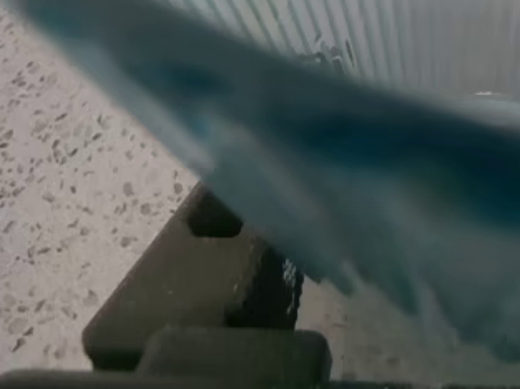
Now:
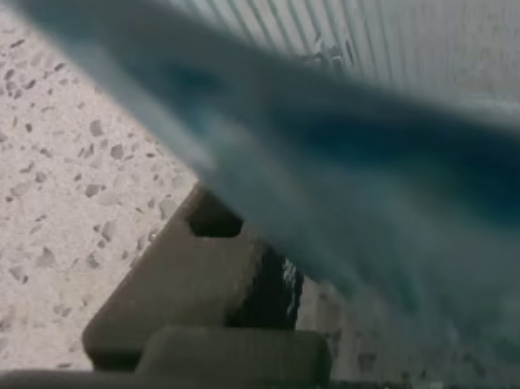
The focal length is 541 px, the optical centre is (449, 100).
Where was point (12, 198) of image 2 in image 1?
[61, 249]
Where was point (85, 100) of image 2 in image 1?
[118, 165]
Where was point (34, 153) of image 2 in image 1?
[77, 211]
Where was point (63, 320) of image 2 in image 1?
hidden
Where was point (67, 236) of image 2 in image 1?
[107, 280]
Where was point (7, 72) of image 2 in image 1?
[53, 141]
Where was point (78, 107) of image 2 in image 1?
[113, 171]
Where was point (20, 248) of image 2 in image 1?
[69, 290]
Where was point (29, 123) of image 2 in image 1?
[73, 186]
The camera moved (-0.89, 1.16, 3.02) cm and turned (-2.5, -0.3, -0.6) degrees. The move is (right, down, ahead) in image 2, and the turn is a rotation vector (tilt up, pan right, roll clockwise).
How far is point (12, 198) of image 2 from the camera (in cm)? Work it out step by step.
Match in image 1: (61, 249)
Lens distortion: too large to triangulate
Estimated depth: about 12.1 cm
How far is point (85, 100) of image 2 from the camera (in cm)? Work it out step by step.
Match in image 1: (118, 165)
Lens distortion: small
Without the rotation = (118, 165) rotated by (2.5, 0.3, 0.6) degrees = (123, 138)
Parallax in x = 123 - 85 = 38 px
Pixels from centre = 123 - 449 = -326 px
Depth = (focal length * move right - pixels from centre * move ahead) / parallax = (541 * (-0.89) - (-326) * 3.02) / 38 = (-481.49 - (-984.52)) / 38 = 503.03 / 38 = 13.2 cm
